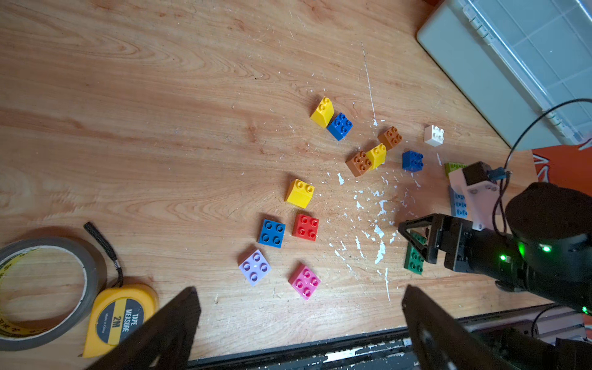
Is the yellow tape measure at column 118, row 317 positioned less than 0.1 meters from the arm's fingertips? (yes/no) No.
